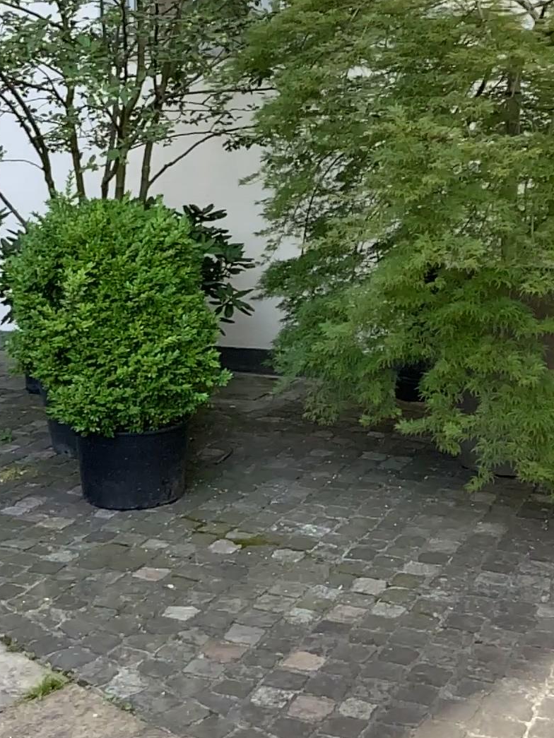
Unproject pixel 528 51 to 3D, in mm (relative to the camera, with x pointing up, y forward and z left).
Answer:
(984, 3435, -783)

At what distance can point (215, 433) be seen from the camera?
481 cm

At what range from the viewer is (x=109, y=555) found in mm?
3534

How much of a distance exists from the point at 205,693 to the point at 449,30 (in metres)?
2.14

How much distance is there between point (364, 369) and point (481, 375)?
0.46 meters

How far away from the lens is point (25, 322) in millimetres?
3836

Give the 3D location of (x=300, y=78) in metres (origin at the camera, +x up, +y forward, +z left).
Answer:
(0.97, 3.73, -0.08)

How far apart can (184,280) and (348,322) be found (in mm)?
598

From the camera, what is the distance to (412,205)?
3.52 m

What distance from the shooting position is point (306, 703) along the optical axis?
104 inches

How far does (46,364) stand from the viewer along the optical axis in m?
3.83

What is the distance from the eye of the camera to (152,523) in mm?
3816

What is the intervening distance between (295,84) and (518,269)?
0.97 meters

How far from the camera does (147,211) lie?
398 centimetres

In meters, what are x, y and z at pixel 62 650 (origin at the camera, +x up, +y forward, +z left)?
(-0.70, 2.91, 0.54)

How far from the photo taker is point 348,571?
3394 millimetres
